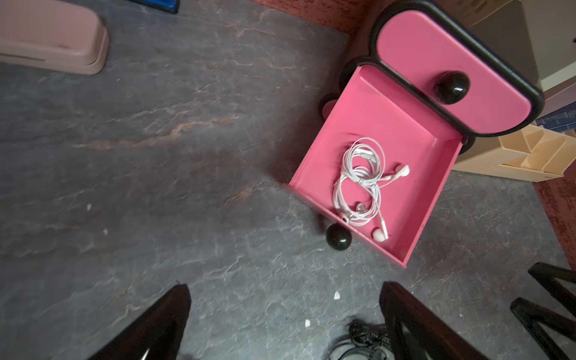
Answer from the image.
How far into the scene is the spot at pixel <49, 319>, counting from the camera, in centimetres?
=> 17.0 cm.
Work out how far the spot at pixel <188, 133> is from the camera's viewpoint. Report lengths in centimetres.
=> 26.0 cm.
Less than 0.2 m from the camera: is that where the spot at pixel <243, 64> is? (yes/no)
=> No.
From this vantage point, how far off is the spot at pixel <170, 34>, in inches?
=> 11.7 in.
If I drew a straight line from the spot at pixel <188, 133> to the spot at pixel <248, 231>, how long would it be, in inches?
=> 5.5 in.
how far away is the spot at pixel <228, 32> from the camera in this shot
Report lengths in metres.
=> 0.335 m.
